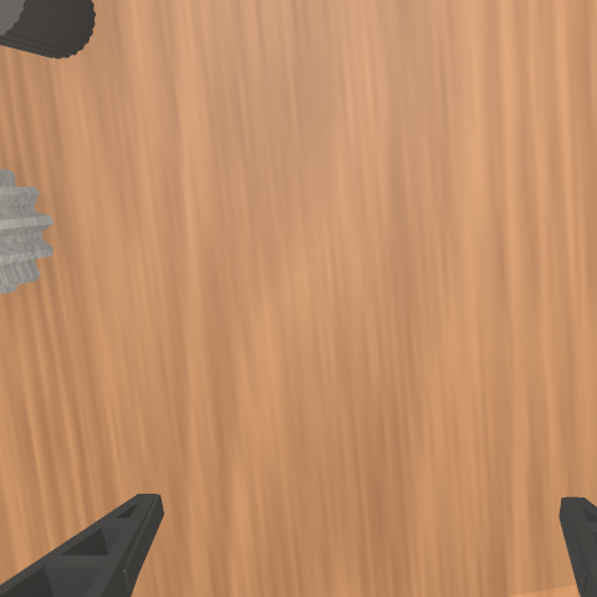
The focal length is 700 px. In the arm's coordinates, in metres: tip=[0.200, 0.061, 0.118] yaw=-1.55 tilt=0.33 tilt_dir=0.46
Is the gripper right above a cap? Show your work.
Cap: at (26, 24)
Where the gripper would land: (383, 455)
Gap right in the picture ~ -0.081 m
Gap up in the picture ~ 0.113 m
Picture right, in the arm's axes = (cos(yaw), sin(yaw)) = (cos(-1.55), sin(-1.55)) = (0.021, -1.000)
Picture up, in the arm's axes = (-sin(yaw), cos(yaw)) = (1.000, 0.021)
Move = gap right * picture right + gap up * picture up = -0.081 * (0.021, -1.000) + 0.113 * (1.000, 0.021) = (0.111, 0.083) m
Goal = tip + move = (0.200, 0.061) + (0.111, 0.083) = (0.311, 0.144) m
Length of the move = sqrt(0.111**2 + 0.083**2) = 0.139 m
Lined up (within 0.02 m)? 0.139 >= 0.02, so no
